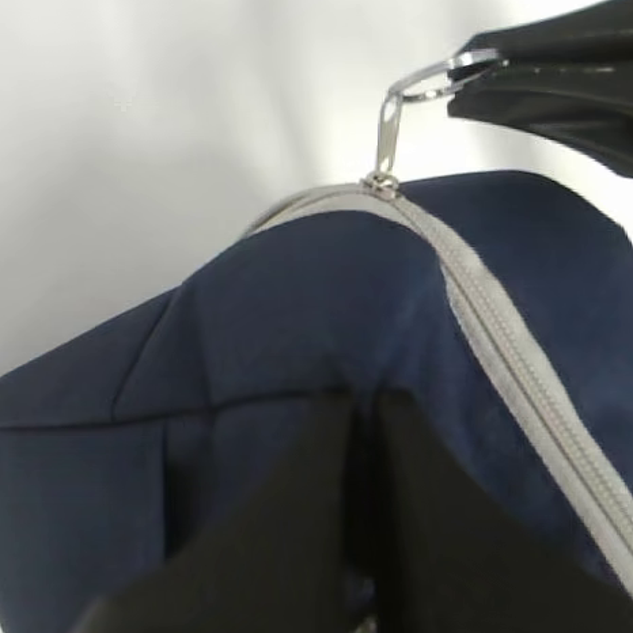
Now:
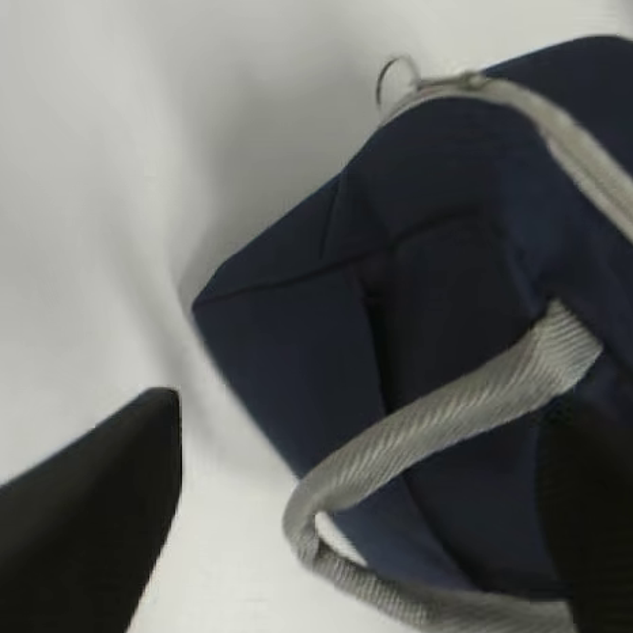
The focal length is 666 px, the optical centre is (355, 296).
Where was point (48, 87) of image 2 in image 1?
out of view
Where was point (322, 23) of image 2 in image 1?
[181, 87]
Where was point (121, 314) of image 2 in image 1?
out of view
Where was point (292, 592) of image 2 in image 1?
out of view
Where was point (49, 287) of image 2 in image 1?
out of view
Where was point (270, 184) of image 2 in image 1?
[86, 269]
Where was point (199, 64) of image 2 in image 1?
[9, 108]
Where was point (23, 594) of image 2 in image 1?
on the gripper
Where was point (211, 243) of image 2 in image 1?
out of view
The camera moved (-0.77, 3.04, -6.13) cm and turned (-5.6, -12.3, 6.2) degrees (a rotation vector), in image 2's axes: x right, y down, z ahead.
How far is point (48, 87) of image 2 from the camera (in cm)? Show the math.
Match in image 1: out of view, so can't triangulate
Depth ≈ 33.1 cm
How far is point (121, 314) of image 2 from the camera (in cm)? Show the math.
Match in image 1: out of view, so can't triangulate
Depth ≈ 33.3 cm
